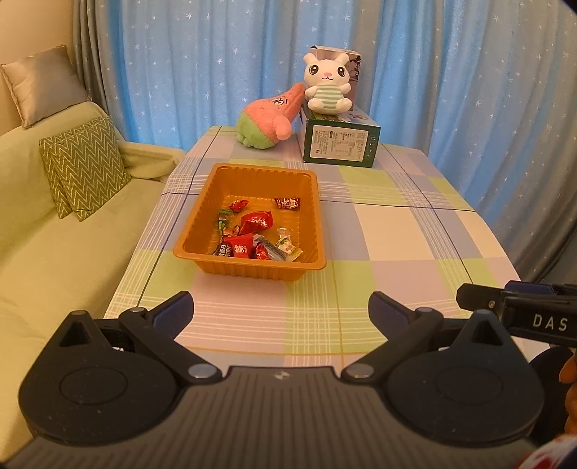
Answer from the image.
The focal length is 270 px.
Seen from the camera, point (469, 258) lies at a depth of 0.48 m.
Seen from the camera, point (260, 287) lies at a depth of 0.41 m.
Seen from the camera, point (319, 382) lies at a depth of 0.06 m.
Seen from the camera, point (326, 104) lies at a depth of 0.65 m.
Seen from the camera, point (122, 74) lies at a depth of 1.08 m.
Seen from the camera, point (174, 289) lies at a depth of 0.39 m.
